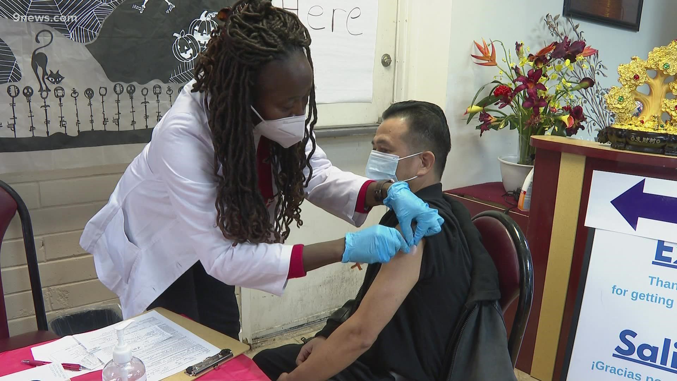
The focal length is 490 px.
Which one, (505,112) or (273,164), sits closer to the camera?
(273,164)

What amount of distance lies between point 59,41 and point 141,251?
0.84m

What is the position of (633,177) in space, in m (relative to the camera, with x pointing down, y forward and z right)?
(-0.04, 1.68, 1.01)

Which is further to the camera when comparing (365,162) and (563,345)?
(365,162)

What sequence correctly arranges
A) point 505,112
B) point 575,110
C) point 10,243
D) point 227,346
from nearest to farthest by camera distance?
1. point 227,346
2. point 10,243
3. point 575,110
4. point 505,112

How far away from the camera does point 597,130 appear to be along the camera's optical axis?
3469mm

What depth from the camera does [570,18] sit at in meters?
3.16

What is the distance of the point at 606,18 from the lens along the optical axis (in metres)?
3.42

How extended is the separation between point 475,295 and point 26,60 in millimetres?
1524

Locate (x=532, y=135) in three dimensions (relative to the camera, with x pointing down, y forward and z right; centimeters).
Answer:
(-24, 216, 86)

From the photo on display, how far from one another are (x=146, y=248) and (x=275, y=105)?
0.52 m

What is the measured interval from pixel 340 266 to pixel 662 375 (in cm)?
147

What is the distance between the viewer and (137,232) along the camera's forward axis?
4.21 ft

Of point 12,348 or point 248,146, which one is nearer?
point 248,146

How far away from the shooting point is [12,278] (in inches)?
70.7

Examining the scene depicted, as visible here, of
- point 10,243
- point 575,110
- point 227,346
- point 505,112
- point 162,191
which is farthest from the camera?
point 505,112

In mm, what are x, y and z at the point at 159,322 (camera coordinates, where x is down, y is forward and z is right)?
(289, 1075, -393)

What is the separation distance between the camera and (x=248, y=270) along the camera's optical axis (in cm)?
106

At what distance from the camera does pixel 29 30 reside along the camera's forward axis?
1.56m

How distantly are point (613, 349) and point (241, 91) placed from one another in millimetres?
1572

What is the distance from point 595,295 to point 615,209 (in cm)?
32

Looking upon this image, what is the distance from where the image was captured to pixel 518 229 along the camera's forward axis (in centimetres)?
121

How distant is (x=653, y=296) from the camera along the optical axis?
1642 millimetres
